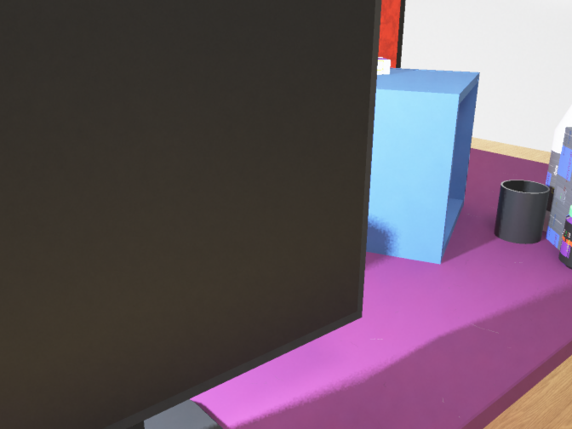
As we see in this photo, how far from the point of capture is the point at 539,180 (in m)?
1.389

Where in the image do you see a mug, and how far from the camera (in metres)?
(521, 211), 1.004 metres

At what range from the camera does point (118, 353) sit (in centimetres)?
44.2

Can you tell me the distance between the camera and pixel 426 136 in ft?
2.896

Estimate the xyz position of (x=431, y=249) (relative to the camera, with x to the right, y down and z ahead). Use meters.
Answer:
(0.237, 0.057, 0.937)

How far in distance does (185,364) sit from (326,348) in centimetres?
26.0

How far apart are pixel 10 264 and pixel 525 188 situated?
3.062ft

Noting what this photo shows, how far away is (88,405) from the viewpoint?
0.437 metres

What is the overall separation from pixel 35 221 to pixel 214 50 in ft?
0.570

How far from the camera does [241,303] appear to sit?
20.12 inches

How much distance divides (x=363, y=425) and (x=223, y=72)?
1.220 ft

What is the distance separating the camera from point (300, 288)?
1.825 feet

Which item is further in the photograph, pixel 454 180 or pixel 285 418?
pixel 454 180

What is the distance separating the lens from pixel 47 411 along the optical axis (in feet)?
1.363

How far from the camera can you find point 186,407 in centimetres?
58.8

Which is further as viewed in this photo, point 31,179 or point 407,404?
point 407,404

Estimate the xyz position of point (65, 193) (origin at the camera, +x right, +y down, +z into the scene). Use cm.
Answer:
(-14.6, -1.4, 38.0)

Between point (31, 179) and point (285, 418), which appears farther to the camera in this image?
point (285, 418)
